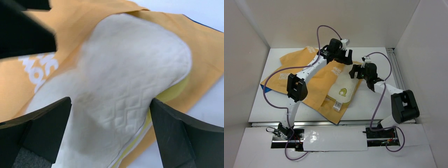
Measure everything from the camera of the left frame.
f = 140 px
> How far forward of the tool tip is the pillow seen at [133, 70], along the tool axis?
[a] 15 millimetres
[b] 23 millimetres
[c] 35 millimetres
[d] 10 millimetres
c
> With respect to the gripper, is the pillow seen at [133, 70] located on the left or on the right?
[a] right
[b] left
a
